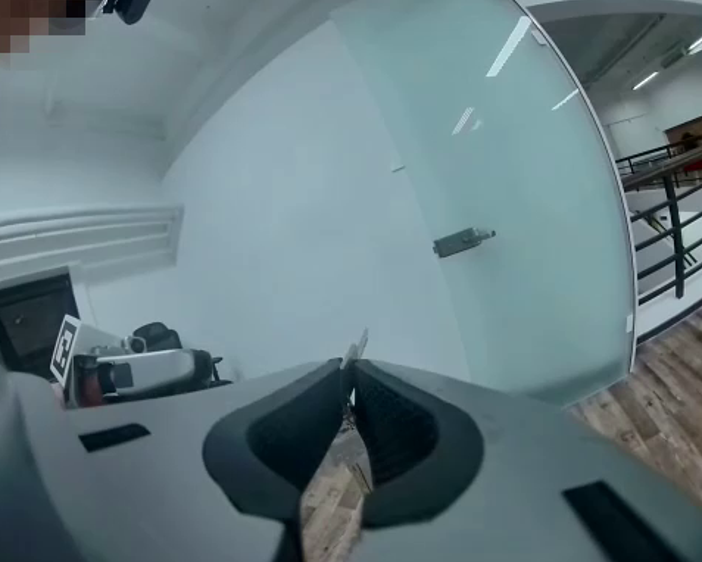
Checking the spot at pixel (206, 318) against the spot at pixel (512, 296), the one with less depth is the spot at pixel (512, 296).
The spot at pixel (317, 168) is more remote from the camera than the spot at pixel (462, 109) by 343 millimeters.
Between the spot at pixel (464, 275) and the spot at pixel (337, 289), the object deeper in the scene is the spot at pixel (337, 289).
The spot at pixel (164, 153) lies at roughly 1661 millimeters from the camera.
